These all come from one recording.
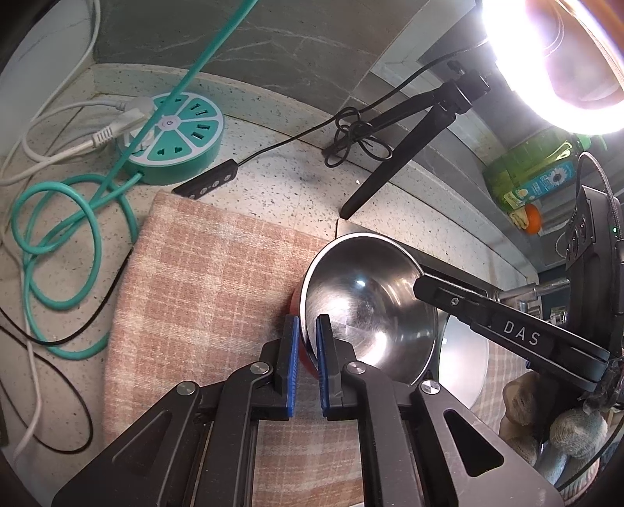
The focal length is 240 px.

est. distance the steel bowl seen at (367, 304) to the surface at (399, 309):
3 cm
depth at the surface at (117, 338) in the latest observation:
11 cm
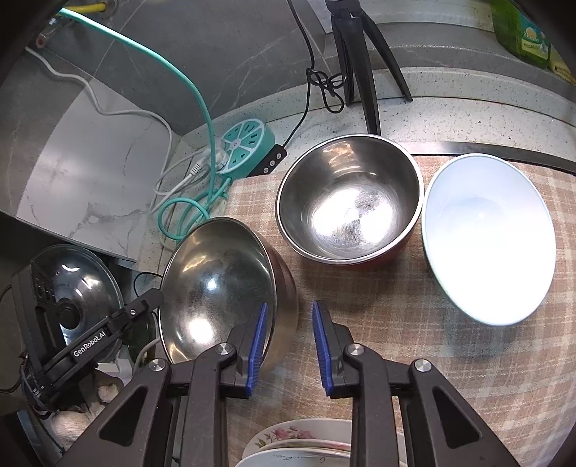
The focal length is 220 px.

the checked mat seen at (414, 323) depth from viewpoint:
14 cm
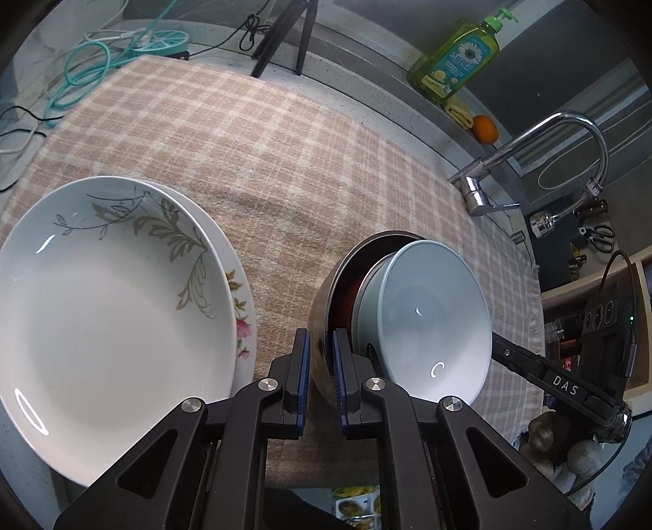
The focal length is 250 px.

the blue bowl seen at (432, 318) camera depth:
15 cm
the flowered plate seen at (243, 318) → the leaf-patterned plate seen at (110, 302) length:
9 cm
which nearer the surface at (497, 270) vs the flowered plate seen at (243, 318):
the flowered plate seen at (243, 318)
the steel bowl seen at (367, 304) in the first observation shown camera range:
18 cm
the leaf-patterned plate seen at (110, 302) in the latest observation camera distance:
11 cm
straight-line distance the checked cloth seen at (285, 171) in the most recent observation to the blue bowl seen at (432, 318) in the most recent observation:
18 cm
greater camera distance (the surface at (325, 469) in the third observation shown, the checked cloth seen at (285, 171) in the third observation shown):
the checked cloth seen at (285, 171) in the third observation shown
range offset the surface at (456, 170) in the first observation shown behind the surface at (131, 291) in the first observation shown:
16 cm
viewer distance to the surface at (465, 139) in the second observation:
19 cm
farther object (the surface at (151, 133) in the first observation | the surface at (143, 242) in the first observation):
the surface at (151, 133) in the first observation
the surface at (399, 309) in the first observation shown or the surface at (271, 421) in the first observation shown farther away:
the surface at (399, 309) in the first observation shown
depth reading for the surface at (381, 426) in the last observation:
6 cm
